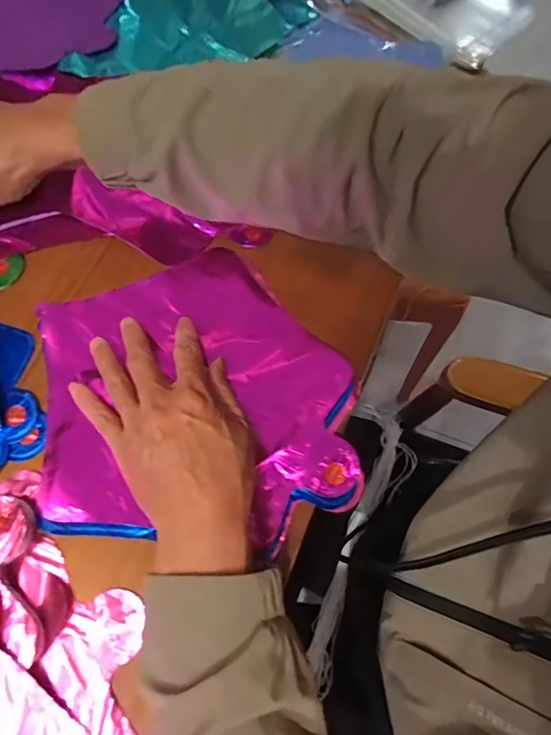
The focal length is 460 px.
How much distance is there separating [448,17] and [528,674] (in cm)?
63.7

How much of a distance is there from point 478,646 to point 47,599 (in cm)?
27.6

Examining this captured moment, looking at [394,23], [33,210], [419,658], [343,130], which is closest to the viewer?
[343,130]

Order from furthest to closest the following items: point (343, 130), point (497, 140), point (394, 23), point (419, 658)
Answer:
point (394, 23)
point (419, 658)
point (343, 130)
point (497, 140)

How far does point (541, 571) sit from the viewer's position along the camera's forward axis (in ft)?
0.859

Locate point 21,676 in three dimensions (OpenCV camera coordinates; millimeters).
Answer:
(-155, 189, 279)

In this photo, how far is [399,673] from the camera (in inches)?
11.57

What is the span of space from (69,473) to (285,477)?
15.5 centimetres

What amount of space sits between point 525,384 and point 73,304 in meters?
0.485

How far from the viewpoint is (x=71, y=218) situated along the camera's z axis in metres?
0.400

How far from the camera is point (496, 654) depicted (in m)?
0.278

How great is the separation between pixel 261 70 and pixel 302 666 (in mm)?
337

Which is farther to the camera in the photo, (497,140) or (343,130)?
(343,130)

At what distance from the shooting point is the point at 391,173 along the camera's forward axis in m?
0.270

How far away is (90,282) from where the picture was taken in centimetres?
39.8

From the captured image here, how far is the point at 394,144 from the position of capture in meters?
0.259

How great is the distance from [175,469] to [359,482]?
13.1 cm

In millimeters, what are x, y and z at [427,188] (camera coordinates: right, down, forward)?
(88, -104, 267)

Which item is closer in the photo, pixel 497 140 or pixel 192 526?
pixel 497 140

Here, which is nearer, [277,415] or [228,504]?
[228,504]

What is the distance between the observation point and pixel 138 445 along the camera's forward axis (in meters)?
0.303

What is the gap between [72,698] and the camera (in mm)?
280

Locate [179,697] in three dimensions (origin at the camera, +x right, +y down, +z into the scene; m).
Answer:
(-0.050, 0.173, 0.240)
